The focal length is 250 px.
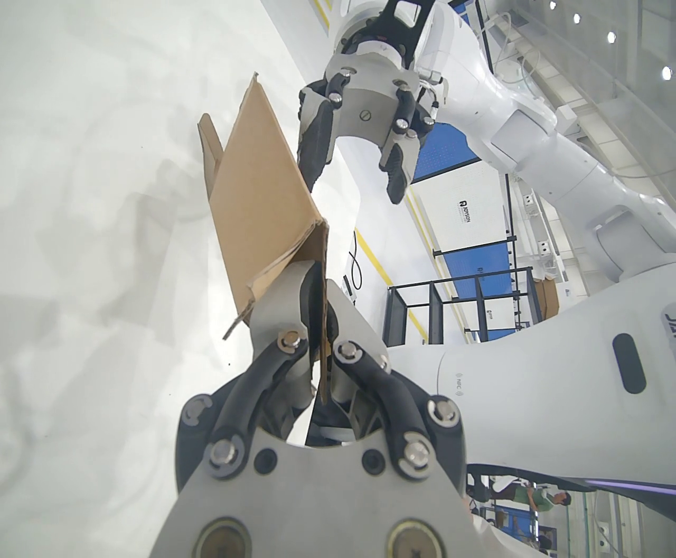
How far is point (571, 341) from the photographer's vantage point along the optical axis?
326 mm

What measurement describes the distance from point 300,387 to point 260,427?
0.90 inches

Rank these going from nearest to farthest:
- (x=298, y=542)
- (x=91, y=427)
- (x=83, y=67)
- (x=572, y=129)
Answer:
(x=298, y=542) < (x=91, y=427) < (x=83, y=67) < (x=572, y=129)

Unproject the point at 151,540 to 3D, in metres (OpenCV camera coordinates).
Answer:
(-0.146, 0.218, 0.192)

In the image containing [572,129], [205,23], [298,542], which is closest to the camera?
[298,542]

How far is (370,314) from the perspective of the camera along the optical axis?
2004mm

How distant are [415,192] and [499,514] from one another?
5.055 meters

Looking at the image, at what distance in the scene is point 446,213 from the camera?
11.462ft

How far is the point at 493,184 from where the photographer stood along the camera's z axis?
301.8cm

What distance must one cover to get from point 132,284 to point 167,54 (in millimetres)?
268

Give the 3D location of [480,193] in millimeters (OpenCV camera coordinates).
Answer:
(2014, -1148, 3148)

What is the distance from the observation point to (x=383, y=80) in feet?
0.573

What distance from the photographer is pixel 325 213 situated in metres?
0.526

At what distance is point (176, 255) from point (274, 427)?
235mm

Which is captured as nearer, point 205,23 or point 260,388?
point 260,388

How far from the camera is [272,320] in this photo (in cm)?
9.4

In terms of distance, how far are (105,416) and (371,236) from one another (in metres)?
2.173

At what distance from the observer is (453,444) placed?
0.209 ft

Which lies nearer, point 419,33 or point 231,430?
point 231,430

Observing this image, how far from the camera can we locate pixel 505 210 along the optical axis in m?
3.211

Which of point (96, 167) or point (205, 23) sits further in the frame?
point (205, 23)

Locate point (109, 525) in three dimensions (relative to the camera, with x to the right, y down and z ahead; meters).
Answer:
(-0.165, 0.186, 0.171)

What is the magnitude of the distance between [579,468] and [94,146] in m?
0.631
